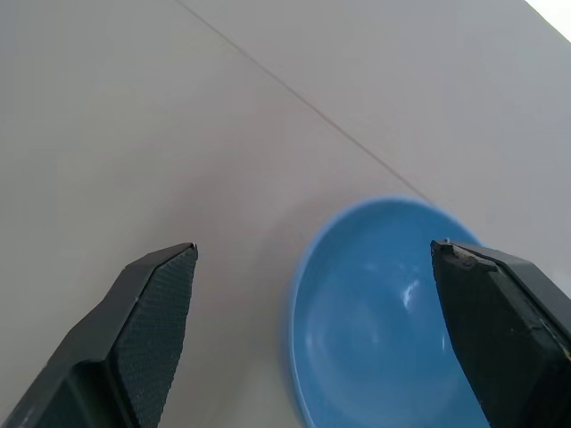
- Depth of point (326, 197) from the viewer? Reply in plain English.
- The camera is separated from point (326, 197) by 0.259 metres.
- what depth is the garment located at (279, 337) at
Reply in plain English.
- I can't spot any garment.
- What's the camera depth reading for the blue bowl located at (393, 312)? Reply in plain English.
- Relative to the camera, the blue bowl located at (393, 312) sits at a depth of 0.216 metres.
